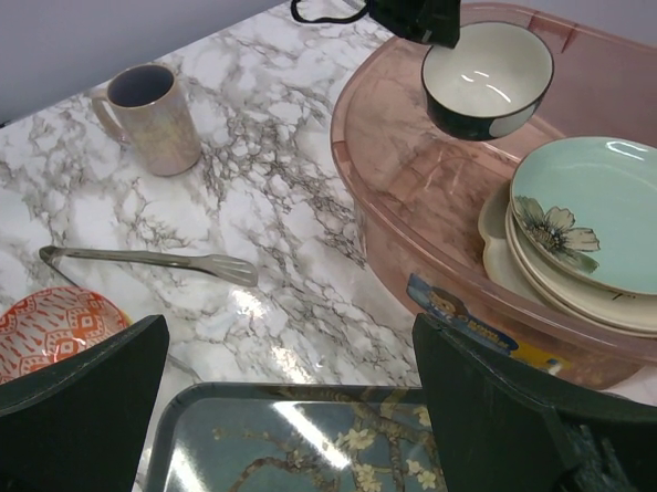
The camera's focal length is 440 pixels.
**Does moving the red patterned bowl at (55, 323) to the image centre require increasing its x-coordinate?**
yes

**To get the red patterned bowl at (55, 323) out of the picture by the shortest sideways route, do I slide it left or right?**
left

